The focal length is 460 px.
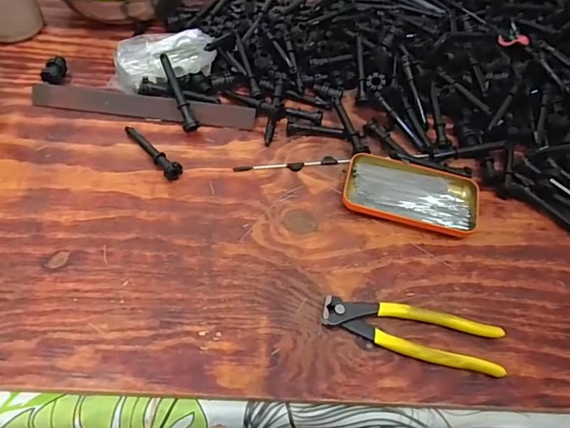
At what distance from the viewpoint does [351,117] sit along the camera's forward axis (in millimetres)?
598

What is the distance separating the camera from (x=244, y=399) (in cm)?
39.5

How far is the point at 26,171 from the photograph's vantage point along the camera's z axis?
50.4 centimetres

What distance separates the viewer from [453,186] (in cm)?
53.6

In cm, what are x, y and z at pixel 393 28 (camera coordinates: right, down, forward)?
(15.4, -26.2, 65.0)

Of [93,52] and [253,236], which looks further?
[93,52]

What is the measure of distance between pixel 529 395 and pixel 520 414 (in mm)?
21

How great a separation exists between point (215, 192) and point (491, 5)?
546 millimetres

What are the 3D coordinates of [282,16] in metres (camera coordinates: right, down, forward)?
(-0.004, -0.281, 0.655)

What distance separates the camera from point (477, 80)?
607 millimetres

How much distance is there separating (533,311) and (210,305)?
0.319 meters

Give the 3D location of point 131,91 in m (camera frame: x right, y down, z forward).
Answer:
(-0.193, -0.155, 0.579)

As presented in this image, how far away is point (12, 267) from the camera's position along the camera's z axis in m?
0.442

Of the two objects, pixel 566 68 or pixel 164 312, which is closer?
pixel 164 312

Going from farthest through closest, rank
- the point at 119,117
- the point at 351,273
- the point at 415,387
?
the point at 119,117, the point at 351,273, the point at 415,387

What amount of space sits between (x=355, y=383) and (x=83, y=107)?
1.462ft

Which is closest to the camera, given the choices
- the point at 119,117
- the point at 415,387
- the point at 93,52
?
the point at 415,387

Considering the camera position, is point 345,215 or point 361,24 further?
point 361,24

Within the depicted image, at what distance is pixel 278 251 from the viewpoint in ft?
1.551

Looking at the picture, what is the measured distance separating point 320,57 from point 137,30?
0.880 ft

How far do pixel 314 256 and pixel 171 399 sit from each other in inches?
7.42

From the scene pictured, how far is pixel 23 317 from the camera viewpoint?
41.2 cm

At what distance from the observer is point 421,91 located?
1.940 ft
